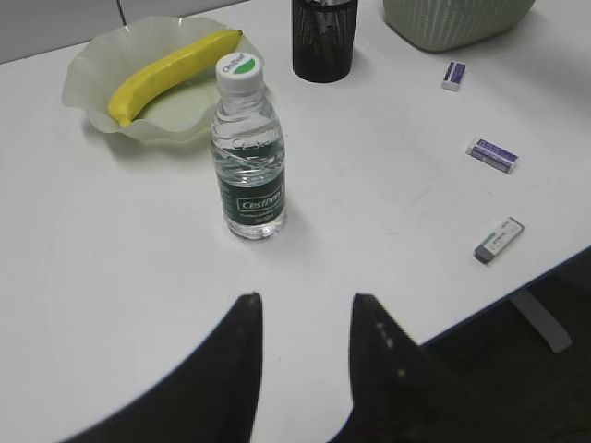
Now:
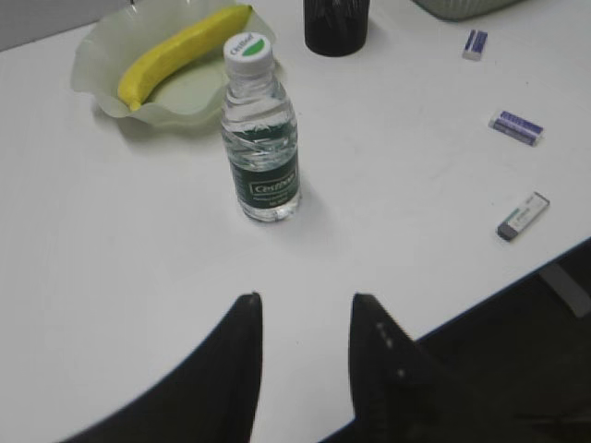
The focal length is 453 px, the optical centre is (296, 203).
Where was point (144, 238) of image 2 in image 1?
[128, 252]
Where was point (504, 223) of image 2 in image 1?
[481, 246]
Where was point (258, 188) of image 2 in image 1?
[245, 204]
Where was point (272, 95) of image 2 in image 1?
[262, 113]
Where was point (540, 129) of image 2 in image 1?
[515, 157]
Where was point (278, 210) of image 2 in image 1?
[263, 228]
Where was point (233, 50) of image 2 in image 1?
[225, 68]
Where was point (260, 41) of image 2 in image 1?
[251, 60]
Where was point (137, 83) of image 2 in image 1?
[127, 101]
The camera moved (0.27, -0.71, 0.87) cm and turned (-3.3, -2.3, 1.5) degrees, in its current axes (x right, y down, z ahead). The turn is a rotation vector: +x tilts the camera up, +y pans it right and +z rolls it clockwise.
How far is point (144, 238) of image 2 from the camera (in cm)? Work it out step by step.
Match in image 1: (128, 252)
Lens distortion: small
With the camera's turn undone = (128, 252) rotated by (3.3, 2.3, -1.5) degrees = (150, 229)
Disparity in y = 229 - 238 = -9 px, too small to triangulate
Depth by eye ~ 40.6 cm
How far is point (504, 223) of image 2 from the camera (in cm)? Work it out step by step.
Match in image 1: (481, 246)
Lens distortion: small
With the camera's turn undone = (481, 246) rotated by (3.3, 2.3, -1.5) degrees = (503, 215)
Disparity in y = 215 - 223 = -8 px, too small to triangulate
Depth by eye ~ 38.7 cm
